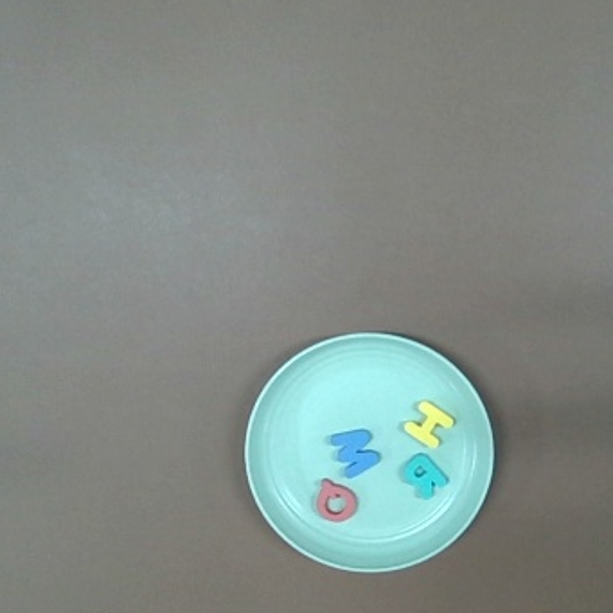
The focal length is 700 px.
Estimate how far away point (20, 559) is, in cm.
60.6
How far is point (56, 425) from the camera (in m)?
0.581
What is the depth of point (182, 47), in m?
0.522
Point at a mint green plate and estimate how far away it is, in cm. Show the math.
Position in the image: (353, 382)
Endpoints: (245, 452), (493, 452)
Apparent size = 493 - 245 = 248 px
Actual size ~ 20.0 cm
Distance from the camera = focal length * actual size / apparent size = 700 * 20.0 / 248 = 56.5 cm
